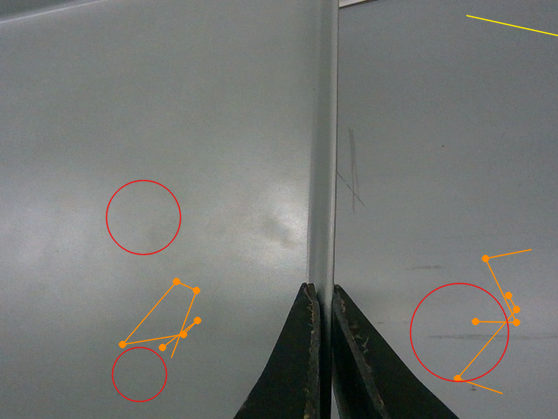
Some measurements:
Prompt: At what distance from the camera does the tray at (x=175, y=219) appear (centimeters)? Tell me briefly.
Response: Estimated at 12.5 cm.

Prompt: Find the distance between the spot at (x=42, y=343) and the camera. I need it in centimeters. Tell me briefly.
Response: That's 12.5 cm.

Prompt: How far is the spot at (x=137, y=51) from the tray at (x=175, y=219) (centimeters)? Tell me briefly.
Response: Best guess: 8.6 cm.

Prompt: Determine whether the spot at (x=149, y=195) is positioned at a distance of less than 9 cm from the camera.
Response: no

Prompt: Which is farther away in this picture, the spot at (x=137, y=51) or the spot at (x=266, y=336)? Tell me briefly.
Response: The spot at (x=137, y=51) is farther.

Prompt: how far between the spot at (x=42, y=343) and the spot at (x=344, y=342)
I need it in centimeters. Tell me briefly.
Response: Straight line: 11.2 cm.

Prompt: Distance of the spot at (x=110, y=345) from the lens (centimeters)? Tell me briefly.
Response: It's about 11.7 cm away.

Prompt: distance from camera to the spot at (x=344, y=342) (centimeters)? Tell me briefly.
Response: I'd say 7.6 cm.

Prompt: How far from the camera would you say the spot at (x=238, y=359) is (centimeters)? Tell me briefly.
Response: 10.6 cm.

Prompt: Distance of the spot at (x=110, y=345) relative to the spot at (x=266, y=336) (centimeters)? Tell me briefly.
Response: I'd say 5.4 cm.

